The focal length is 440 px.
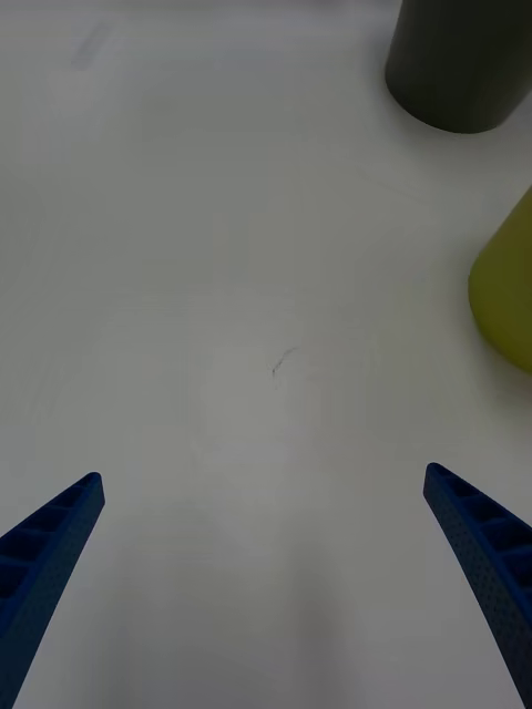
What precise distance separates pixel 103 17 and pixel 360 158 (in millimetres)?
340

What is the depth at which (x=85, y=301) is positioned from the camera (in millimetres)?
357

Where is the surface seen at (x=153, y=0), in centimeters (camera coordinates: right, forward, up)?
(-12.8, 51.1, 42.5)

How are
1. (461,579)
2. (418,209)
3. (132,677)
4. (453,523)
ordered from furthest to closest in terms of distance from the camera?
1. (418,209)
2. (461,579)
3. (132,677)
4. (453,523)

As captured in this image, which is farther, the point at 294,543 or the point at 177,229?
the point at 177,229

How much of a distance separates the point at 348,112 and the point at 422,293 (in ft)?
0.773

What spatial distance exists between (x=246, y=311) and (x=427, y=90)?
32.6 centimetres

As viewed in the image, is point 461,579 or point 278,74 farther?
point 278,74

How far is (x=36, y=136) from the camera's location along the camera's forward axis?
421mm

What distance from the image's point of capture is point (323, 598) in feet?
0.967

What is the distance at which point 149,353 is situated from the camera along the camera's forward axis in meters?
0.346

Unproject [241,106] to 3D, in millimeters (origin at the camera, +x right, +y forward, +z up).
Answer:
(-22, 463, 269)

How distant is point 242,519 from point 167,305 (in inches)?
7.08

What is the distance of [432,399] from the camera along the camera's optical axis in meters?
0.364

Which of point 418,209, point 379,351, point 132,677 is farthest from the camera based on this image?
point 418,209

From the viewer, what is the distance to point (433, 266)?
0.417 metres

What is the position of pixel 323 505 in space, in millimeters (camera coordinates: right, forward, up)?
(45, 317, -108)

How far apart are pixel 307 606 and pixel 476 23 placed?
0.501m

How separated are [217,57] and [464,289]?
37.6 cm

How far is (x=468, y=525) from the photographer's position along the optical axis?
134 millimetres

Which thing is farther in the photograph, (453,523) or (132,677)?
(132,677)

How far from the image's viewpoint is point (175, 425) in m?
0.326

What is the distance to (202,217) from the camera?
0.403 metres
